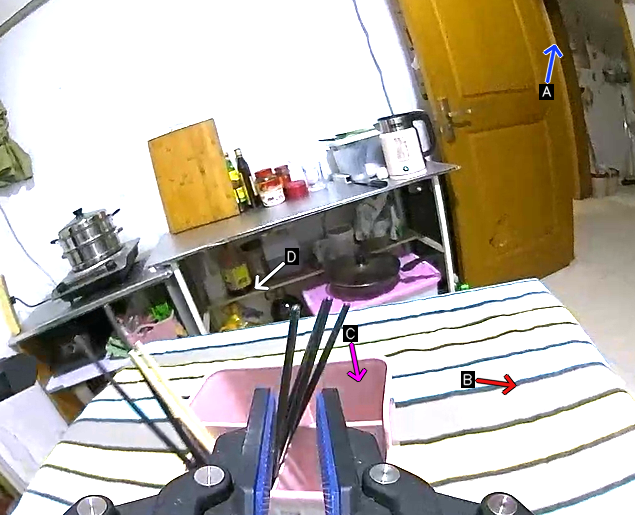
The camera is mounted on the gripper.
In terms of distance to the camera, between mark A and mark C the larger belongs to mark A.
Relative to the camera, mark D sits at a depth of one hundred sixty-four centimetres.
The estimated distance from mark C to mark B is twenty-one centimetres.
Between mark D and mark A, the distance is two hundred ninety-four centimetres.
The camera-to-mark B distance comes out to thirty-five centimetres.
